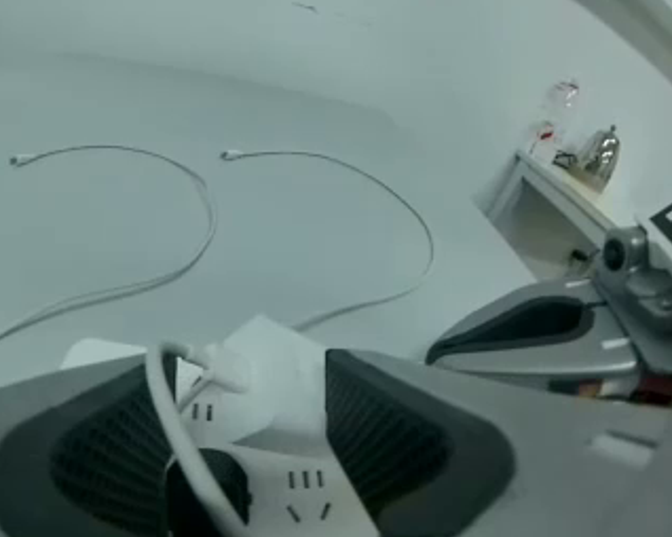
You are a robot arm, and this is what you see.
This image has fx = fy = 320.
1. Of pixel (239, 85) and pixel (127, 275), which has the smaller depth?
pixel (127, 275)
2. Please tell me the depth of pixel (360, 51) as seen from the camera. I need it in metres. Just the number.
0.833
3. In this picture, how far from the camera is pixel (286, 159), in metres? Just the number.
0.439
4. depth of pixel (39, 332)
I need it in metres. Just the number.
0.149
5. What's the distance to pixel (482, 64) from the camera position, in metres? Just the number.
0.895
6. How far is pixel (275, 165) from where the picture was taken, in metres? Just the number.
0.413
